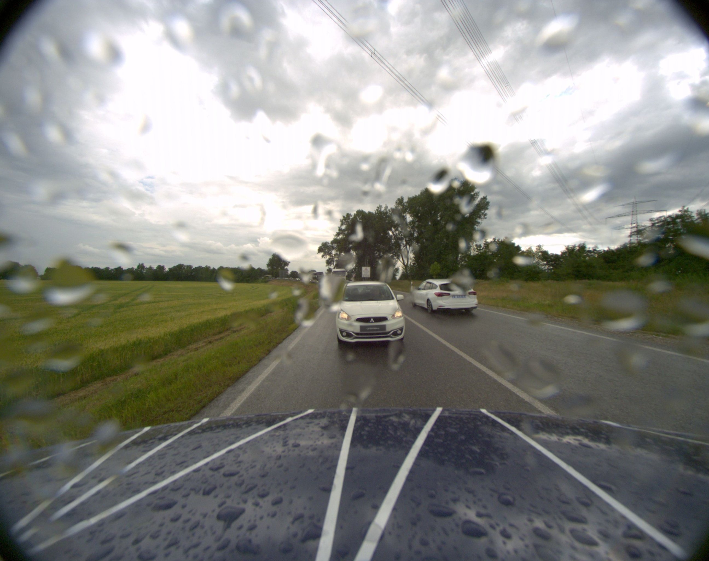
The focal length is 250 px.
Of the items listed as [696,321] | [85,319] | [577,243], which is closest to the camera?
[696,321]

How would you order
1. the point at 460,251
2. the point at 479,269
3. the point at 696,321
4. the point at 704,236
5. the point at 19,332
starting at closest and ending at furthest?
1. the point at 696,321
2. the point at 19,332
3. the point at 704,236
4. the point at 479,269
5. the point at 460,251

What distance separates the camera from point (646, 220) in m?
35.6

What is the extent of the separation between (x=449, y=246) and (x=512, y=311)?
64.0m

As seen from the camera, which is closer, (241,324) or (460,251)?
(241,324)

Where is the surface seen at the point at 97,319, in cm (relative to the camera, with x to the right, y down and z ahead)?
(-1453, 202, 1401)

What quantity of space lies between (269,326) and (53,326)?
10.9 m

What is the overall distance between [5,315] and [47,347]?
49.0 ft

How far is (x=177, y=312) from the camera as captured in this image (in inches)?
658

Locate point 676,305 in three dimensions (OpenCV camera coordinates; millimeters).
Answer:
(13586, 936, 10540)

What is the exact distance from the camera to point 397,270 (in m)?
62.8

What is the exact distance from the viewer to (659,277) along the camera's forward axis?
28.2 meters

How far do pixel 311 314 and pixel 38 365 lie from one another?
8.20 m

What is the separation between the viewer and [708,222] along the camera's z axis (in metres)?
31.4

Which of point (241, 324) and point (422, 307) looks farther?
point (241, 324)

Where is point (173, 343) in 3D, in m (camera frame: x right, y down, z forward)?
(-6.28, 2.06, 8.58)

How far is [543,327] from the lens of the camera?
7557mm

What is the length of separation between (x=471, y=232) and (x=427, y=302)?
66670 mm

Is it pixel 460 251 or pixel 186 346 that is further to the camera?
pixel 460 251

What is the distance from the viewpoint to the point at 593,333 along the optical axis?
6.70 m

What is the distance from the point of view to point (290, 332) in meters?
8.14

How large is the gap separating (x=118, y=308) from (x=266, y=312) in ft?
41.8

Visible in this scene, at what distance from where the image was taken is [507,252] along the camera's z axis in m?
55.0
